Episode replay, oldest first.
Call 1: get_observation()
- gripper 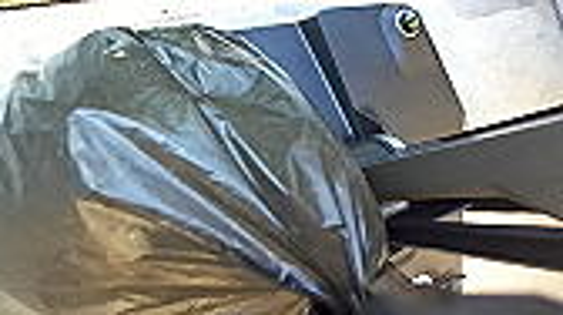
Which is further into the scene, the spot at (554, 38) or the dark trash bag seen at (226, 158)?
the spot at (554, 38)
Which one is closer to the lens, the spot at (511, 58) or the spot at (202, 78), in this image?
the spot at (202, 78)
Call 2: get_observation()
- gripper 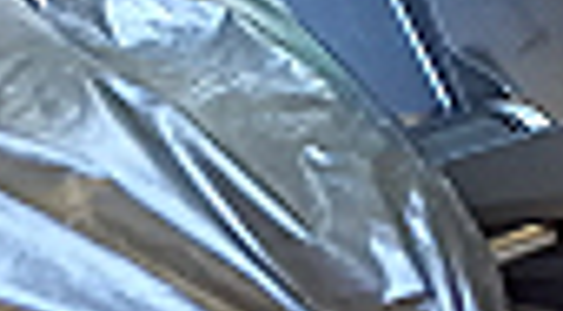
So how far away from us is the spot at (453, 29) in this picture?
50.9cm
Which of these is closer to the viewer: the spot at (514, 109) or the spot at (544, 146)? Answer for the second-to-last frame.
the spot at (544, 146)
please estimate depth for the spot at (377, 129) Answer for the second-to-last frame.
49.4cm
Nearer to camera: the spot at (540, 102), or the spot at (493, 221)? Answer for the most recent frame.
the spot at (493, 221)
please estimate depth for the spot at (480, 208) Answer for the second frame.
20.0cm
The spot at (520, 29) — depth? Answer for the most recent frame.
52.5cm
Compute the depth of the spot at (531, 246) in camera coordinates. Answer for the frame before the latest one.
14.6cm
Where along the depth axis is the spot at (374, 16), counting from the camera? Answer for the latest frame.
53.1cm
